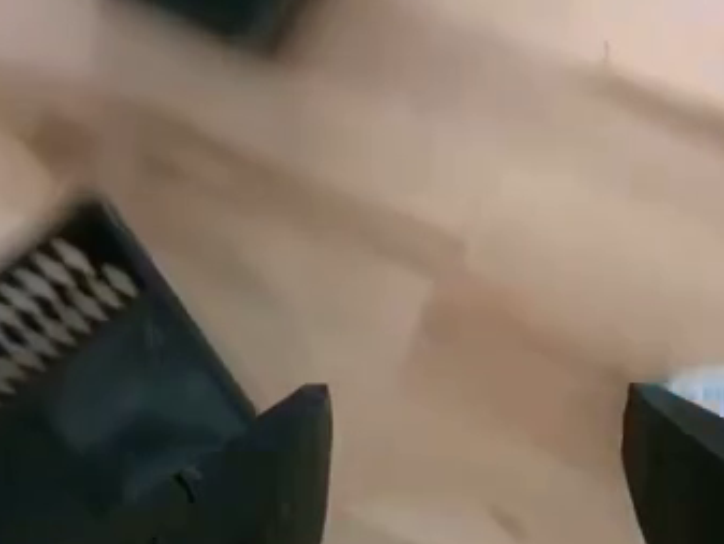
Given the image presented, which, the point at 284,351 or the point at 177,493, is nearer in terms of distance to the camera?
the point at 177,493

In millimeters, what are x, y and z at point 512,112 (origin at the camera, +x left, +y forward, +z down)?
(-53, 247, -56)

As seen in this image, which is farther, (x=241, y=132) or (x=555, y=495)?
(x=241, y=132)

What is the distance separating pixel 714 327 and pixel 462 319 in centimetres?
8.4

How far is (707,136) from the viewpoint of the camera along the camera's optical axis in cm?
23.3

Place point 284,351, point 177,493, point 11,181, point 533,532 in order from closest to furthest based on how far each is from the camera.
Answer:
point 177,493
point 533,532
point 284,351
point 11,181

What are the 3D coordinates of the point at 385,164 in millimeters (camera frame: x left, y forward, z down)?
(-9, 251, -38)

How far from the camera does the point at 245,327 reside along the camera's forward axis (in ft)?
0.82

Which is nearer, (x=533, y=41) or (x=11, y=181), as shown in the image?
(x=533, y=41)

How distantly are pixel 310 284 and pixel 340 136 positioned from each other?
5.5cm

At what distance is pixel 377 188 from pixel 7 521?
0.17 metres

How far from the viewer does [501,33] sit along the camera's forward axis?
0.25 metres

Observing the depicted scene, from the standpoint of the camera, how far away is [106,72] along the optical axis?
27.6 centimetres

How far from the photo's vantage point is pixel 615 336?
0.745ft

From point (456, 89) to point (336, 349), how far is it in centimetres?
10.2

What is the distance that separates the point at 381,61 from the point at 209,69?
0.06 metres

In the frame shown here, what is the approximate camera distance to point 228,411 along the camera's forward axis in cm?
24.1

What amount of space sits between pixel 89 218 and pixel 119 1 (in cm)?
11.6

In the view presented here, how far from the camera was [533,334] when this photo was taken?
232 mm

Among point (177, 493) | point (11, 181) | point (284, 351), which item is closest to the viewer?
point (177, 493)

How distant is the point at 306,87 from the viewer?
26.1 cm

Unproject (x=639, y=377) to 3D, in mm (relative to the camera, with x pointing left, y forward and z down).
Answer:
(-92, 224, 35)

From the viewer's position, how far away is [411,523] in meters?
0.23
